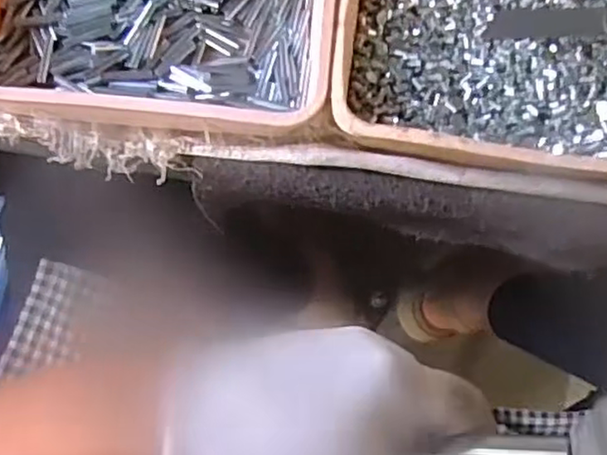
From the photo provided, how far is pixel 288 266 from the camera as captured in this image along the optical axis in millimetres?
732

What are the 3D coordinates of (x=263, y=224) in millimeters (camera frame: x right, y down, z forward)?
(-46, -5, 718)

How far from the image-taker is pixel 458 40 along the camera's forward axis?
35.2 cm

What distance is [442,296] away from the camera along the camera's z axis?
853 millimetres

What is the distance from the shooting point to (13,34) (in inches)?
13.77

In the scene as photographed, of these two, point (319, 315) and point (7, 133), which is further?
point (319, 315)

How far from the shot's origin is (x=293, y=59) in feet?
1.137

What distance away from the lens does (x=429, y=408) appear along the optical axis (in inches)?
8.99

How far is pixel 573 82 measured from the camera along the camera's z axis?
13.62 inches

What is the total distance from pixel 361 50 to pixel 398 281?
0.610 m

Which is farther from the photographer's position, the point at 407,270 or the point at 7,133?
the point at 407,270

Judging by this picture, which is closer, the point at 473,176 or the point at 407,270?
the point at 473,176

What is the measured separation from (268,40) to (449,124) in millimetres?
109

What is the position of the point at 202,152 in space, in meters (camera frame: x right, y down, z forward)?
(-0.055, -0.041, 0.345)

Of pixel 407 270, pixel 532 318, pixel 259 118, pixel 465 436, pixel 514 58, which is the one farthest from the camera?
pixel 407 270

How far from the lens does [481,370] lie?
93.8 cm

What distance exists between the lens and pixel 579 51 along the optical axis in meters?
0.350

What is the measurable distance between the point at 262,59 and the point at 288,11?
0.033m

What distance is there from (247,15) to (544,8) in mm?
162

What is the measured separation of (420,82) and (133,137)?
0.157m

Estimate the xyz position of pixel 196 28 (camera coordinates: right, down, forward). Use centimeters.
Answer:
(-6.0, -11.2, 35.1)

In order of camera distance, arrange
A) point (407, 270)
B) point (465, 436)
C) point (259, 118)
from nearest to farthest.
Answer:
point (465, 436)
point (259, 118)
point (407, 270)

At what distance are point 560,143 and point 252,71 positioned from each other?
164mm
